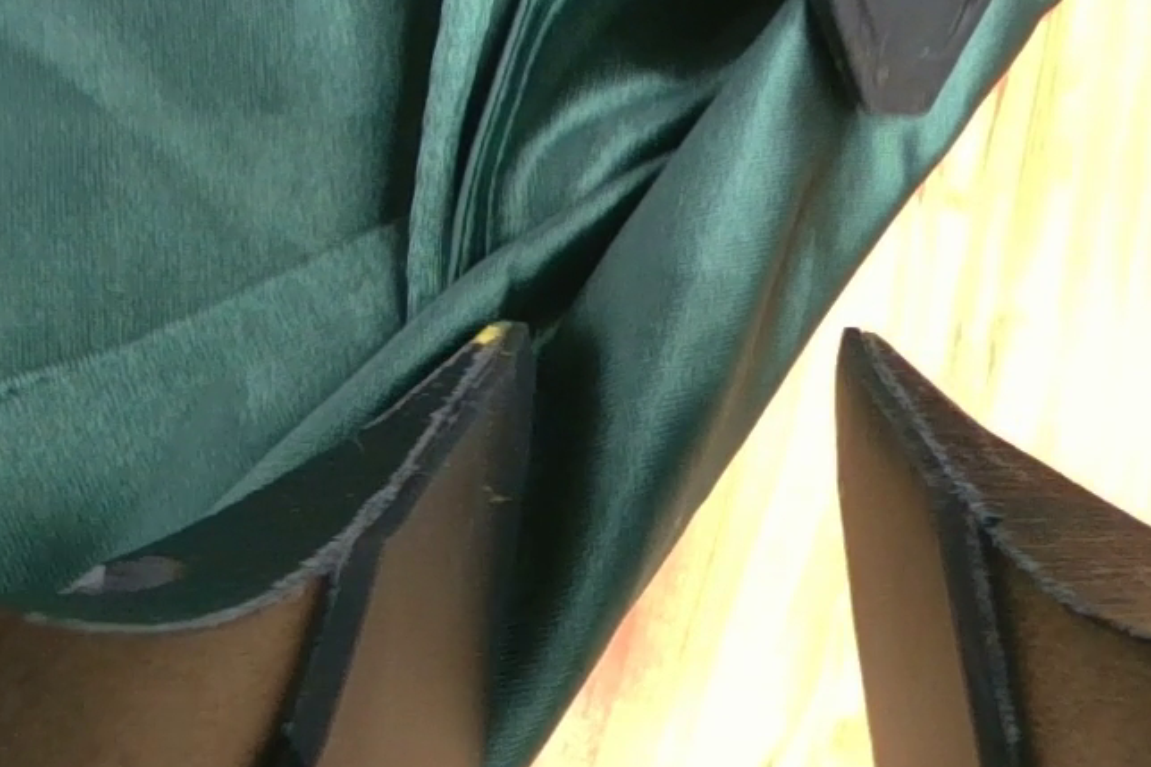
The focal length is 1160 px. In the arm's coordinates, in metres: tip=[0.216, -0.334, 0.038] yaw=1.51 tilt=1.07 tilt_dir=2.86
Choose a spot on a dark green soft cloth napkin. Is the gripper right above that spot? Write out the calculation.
Dark green soft cloth napkin: pixel (167, 16)
Going straight down, the gripper lands at: (650, 368)
Offset right in the picture ~ -0.065 m
Offset up in the picture ~ 0.046 m
Picture right, in the arm's axes = (cos(yaw), sin(yaw)) = (cos(1.51), sin(1.51)) = (0.061, 0.998)
Picture up, in the arm's axes = (-sin(yaw), cos(yaw)) = (-0.998, 0.061)
Move = offset right * picture right + offset up * picture up = -0.065 * (0.061, 0.998) + 0.046 * (-0.998, 0.061) = (-0.050, -0.062) m
Goal = tip + move = (0.216, -0.334) + (-0.050, -0.062) = (0.166, -0.396) m
Length of the move = sqrt((-0.050)**2 + (-0.062)**2) = 0.080 m
Lined up (within 0.02 m)? 0.080 >= 0.02, so no
